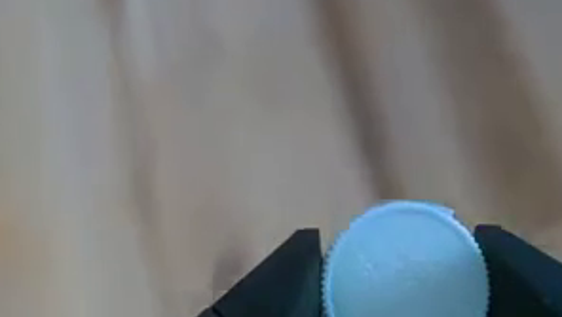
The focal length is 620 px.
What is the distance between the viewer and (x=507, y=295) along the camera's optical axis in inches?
3.31

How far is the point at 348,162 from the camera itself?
268mm

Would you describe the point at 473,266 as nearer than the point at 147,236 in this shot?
Yes

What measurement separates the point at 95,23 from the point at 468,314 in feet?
0.849

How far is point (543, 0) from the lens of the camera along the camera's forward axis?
284 millimetres

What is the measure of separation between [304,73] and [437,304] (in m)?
0.203

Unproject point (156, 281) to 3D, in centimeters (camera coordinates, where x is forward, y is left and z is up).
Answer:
(26.0, 5.0, -5.1)

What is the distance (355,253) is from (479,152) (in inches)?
7.28

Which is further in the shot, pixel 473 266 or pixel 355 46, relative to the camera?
pixel 355 46

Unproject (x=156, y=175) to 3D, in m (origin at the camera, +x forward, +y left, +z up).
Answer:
(0.275, 0.053, -0.007)

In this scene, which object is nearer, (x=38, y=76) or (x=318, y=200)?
(x=318, y=200)

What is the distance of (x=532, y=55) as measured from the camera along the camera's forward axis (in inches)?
10.83

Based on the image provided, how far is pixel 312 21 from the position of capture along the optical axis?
29.3 cm

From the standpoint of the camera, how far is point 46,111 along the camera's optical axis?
29.2cm

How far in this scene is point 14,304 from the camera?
0.863ft

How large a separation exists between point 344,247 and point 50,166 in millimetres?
217

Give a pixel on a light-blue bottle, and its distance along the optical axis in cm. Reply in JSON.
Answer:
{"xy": [405, 306], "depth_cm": 9.2}

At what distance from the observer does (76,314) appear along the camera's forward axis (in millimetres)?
259
